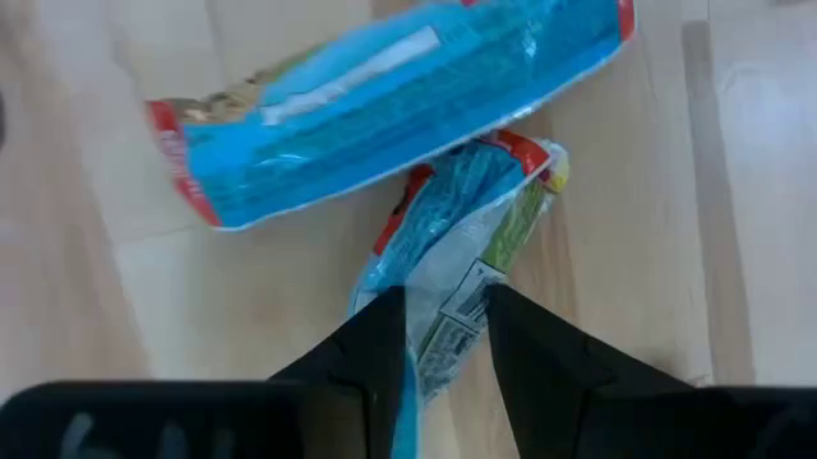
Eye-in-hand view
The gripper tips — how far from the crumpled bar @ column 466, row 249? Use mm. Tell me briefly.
18 millimetres from the fingertips.

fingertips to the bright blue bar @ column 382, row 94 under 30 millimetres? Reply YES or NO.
NO

